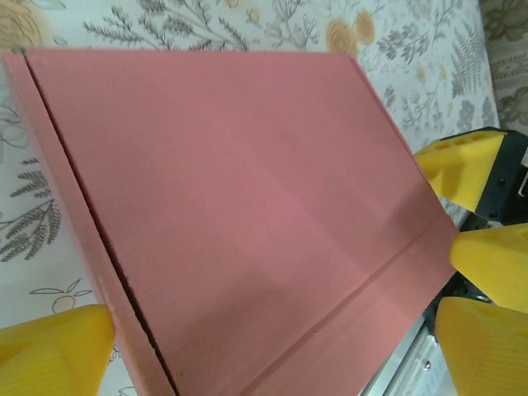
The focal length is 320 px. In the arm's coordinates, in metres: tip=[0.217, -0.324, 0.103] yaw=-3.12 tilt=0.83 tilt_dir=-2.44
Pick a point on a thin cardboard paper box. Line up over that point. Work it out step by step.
Thin cardboard paper box: pixel (262, 230)
Going straight down, the gripper lands at: (242, 304)
Gap right in the picture ≈ 0.015 m
Gap up in the picture ≈ 0.024 m
Picture right, in the arm's axes = (cos(yaw), sin(yaw)) = (cos(-3.12), sin(-3.12)) = (-1.000, -0.022)
Picture up, in the arm's axes = (-sin(yaw), cos(yaw)) = (0.022, -1.000)
Move = gap right × picture right + gap up × picture up = 0.015 × (-1.000, -0.022) + 0.024 × (0.022, -1.000) = (-0.014, -0.024) m
Target = tip + move = (0.217, -0.324) + (-0.014, -0.024) = (0.203, -0.348) m
Length of the move = √((-0.014)² + (-0.024)²) = 0.028 m
Lined up before moving (within 0.02 m)? 0.028 ≥ 0.02, so no
